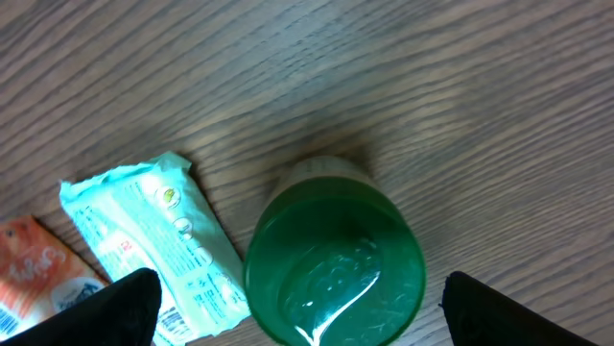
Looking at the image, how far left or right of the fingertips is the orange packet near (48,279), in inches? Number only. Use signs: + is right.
-5.8
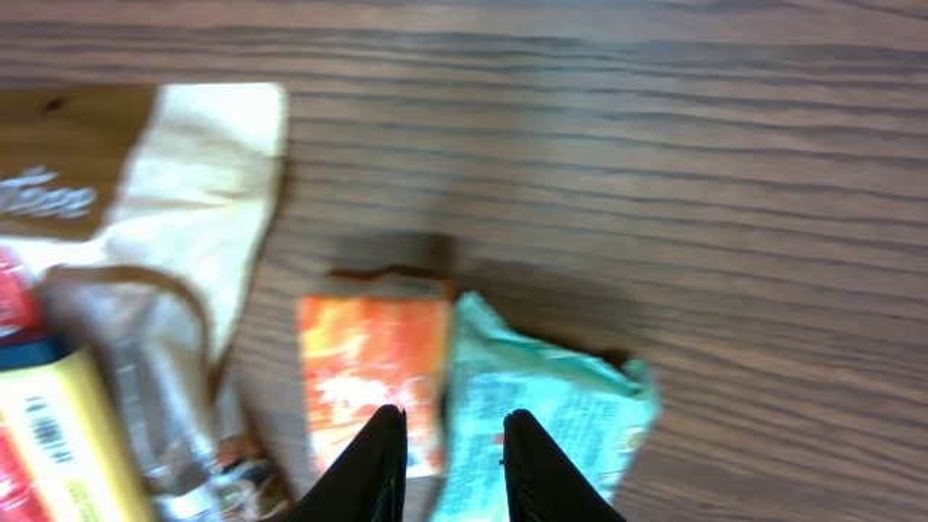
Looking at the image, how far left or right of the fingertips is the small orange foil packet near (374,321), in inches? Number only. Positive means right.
-1.1
